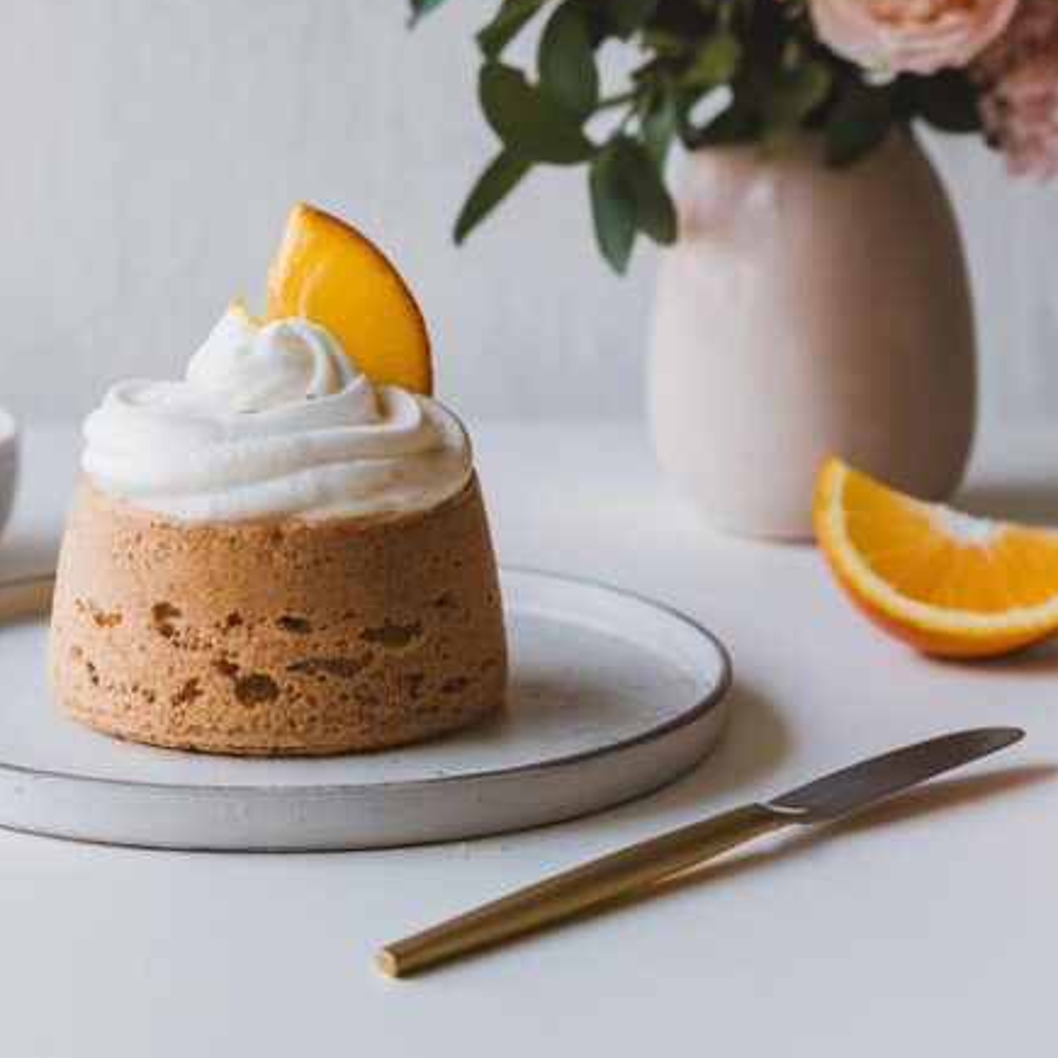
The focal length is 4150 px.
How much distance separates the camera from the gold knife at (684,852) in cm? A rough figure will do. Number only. 91
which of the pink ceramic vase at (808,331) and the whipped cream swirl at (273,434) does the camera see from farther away pink ceramic vase
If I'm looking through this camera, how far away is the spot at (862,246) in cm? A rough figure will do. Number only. 118
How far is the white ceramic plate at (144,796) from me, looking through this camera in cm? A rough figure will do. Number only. 92
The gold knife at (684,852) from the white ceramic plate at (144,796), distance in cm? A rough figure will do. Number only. 12
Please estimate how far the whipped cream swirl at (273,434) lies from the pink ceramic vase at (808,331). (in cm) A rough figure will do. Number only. 26
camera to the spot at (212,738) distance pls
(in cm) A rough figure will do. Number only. 97
